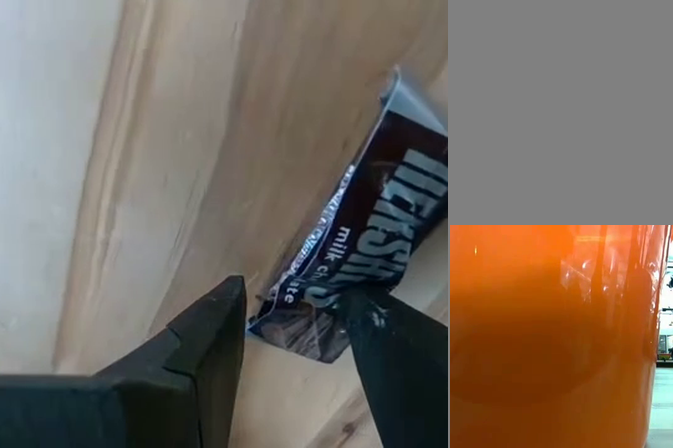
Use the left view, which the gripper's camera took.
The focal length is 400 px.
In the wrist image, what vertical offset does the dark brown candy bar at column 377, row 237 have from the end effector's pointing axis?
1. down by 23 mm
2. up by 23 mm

2.

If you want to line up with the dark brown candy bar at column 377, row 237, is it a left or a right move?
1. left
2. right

2.

